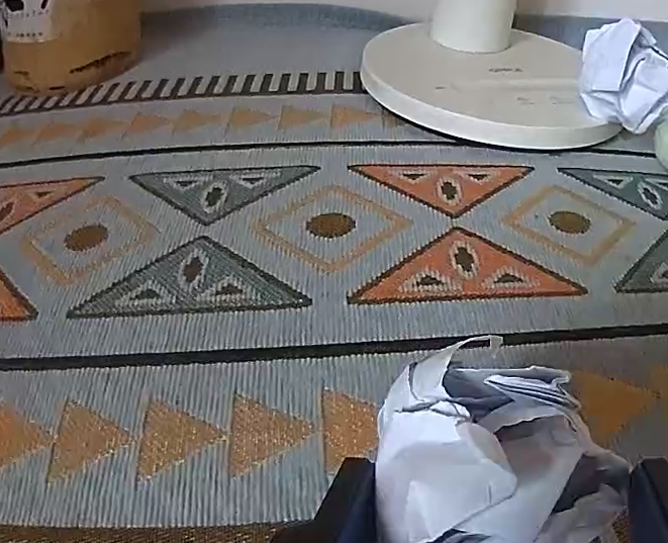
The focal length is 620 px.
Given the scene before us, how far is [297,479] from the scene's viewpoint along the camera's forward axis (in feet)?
0.52

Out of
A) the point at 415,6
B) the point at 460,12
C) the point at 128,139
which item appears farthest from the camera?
the point at 415,6

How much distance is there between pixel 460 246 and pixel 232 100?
6.46 inches

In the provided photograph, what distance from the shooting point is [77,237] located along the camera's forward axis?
0.24m

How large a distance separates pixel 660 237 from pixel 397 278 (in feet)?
0.40

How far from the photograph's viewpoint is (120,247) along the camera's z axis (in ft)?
0.76

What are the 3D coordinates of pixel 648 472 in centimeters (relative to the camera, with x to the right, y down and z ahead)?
(5.1, 3.4, 9.0)

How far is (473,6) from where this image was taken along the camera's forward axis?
33.5cm

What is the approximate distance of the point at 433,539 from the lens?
9.7 cm

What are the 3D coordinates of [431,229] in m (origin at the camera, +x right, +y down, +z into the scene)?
(0.038, -0.017, 0.241)

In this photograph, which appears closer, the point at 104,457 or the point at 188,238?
the point at 104,457

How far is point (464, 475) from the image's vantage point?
0.10 metres

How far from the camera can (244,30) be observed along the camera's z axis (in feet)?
1.32

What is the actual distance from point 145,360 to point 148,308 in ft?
0.08

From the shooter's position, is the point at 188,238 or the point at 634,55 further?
the point at 634,55

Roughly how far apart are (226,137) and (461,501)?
0.24 m

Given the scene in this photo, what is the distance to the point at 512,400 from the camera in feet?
0.35

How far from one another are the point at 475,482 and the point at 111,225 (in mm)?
193

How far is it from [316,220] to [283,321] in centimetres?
5.6

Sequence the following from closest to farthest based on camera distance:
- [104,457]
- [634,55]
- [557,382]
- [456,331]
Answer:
[557,382]
[104,457]
[456,331]
[634,55]

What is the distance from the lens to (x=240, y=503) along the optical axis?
0.501 feet

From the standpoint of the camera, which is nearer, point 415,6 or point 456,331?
point 456,331

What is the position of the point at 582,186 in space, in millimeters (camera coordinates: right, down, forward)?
(114, -41, 271)
